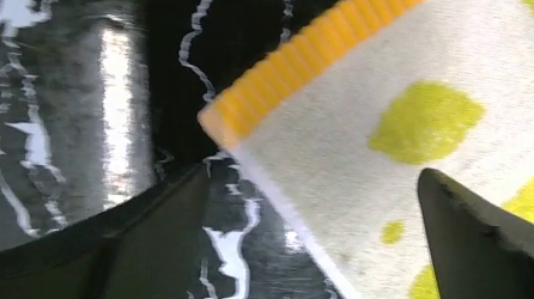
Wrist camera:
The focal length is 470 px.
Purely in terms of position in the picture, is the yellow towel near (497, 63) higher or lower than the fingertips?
The yellow towel near (497, 63) is higher in the picture.
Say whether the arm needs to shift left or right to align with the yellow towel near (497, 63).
Right, I think.
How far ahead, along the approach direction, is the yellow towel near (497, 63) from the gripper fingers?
It's 31 mm.
